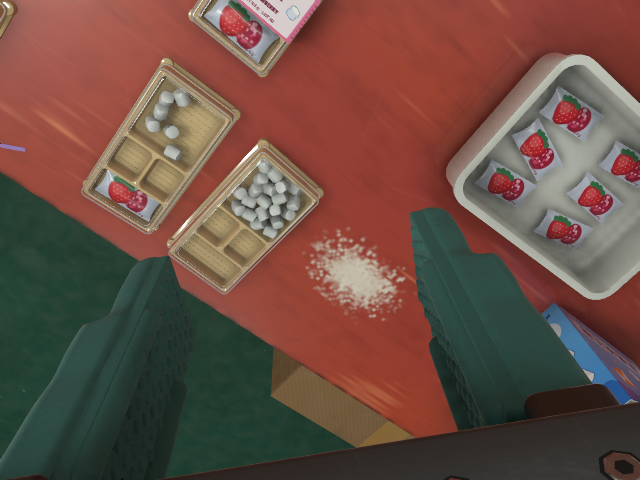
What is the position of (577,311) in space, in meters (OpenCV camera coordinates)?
(0.227, 0.063, 0.468)

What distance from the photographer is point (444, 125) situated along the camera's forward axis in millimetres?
388

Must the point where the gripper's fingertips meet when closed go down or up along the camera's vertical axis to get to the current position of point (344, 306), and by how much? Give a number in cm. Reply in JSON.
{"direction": "down", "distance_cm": 4.7}

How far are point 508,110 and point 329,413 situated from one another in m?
0.590

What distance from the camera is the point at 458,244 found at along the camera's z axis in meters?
0.124

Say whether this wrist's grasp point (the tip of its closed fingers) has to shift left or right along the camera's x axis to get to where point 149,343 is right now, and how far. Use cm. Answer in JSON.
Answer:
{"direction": "left", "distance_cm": 3.1}

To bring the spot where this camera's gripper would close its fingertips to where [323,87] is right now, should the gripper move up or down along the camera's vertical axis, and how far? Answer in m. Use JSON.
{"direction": "up", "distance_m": 0.117}

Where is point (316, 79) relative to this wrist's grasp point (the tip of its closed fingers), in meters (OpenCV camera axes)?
(0.004, -0.122, 0.216)

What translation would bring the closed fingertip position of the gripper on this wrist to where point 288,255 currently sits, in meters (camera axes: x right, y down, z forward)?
(-0.019, 0.002, 0.277)

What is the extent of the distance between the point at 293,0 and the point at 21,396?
58.14 inches

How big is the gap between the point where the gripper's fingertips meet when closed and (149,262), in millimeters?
41

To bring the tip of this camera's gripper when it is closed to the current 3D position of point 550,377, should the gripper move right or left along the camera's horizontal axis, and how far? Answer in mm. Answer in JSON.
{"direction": "right", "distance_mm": 42}

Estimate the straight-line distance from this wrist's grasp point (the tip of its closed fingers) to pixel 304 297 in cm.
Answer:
29.8

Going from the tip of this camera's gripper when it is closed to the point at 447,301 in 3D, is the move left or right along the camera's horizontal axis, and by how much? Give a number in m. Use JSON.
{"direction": "right", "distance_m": 0.032}

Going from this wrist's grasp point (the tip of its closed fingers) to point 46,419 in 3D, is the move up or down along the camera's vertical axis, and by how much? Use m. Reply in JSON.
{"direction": "down", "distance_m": 0.022}

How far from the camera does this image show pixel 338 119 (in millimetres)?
382

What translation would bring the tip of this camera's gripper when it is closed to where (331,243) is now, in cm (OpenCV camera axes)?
(1.6, -0.7, 27.4)

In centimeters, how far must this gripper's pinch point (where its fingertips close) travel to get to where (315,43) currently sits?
25.0

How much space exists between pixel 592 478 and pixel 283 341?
422mm

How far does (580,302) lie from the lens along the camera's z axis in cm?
46.4
